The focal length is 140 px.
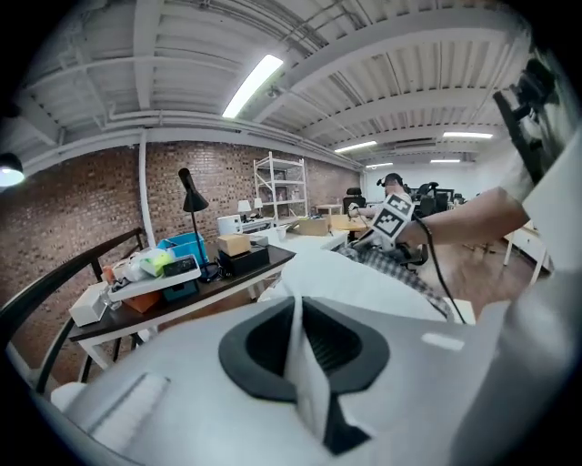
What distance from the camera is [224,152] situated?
7.707ft

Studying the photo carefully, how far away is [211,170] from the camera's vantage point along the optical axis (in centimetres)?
224.4

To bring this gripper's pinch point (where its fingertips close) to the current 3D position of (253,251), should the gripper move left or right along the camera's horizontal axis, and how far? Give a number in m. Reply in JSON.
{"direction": "left", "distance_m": 0.216}

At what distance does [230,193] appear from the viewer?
256.3 centimetres

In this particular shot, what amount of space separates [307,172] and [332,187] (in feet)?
4.829

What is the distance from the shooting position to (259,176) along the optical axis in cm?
294.9

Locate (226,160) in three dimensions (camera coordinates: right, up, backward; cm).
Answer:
(-135.7, 139.4, -241.8)

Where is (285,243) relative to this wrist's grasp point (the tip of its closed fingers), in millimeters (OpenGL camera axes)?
(-78, -40, -869)

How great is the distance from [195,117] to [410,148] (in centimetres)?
584.6

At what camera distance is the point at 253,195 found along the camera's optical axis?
2924 millimetres

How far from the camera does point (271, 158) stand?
7.746 ft

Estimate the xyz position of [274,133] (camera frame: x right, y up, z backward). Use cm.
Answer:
(-45.2, 211.7, -262.6)

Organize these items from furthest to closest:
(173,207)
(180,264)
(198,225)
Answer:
(198,225) → (173,207) → (180,264)

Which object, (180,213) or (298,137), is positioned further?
(298,137)

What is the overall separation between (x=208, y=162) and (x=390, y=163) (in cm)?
600.9

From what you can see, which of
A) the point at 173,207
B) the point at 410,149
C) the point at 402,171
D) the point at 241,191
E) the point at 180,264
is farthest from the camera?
the point at 402,171

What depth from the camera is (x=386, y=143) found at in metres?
3.839

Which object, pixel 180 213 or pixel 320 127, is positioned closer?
pixel 180 213

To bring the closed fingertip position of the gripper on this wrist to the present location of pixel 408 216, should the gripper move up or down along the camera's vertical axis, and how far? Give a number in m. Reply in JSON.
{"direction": "up", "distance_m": 0.082}

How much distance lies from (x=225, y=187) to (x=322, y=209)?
3.039m

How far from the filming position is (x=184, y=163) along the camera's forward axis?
1.888 metres

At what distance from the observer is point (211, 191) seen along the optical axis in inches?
90.67

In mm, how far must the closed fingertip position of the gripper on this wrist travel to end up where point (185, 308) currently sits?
576

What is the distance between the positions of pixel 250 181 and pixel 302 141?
1.814 meters

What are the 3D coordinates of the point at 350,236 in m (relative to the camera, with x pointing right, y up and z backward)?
(0.820, -0.085, -1.952)

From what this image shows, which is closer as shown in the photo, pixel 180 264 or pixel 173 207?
pixel 180 264

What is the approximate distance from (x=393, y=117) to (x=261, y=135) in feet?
10.630
